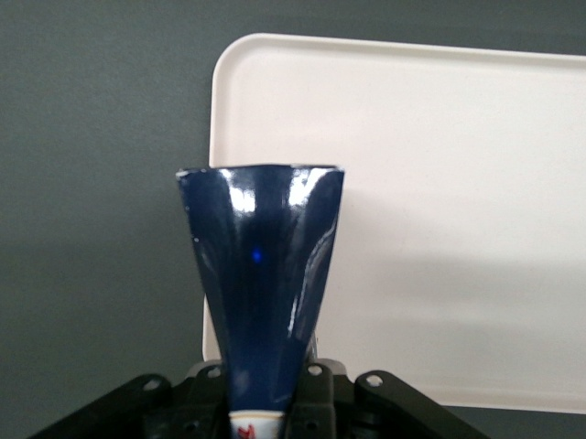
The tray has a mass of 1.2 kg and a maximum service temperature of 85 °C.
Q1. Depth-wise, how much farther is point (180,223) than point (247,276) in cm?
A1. My estimate is 13.2 cm.

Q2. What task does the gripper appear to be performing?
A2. Holding a dark blue object

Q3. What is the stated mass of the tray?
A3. 1.2 kg

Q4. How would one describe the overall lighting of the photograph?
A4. Somewhat dim and muted

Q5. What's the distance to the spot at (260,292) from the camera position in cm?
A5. The depth is 9.7 cm.

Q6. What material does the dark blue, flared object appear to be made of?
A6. Glazed ceramic

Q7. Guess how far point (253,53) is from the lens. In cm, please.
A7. Somewhere near 21.8 cm.

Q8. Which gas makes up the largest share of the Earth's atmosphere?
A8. Nitrogen makes up the largest share of the Earth's atmosphere.

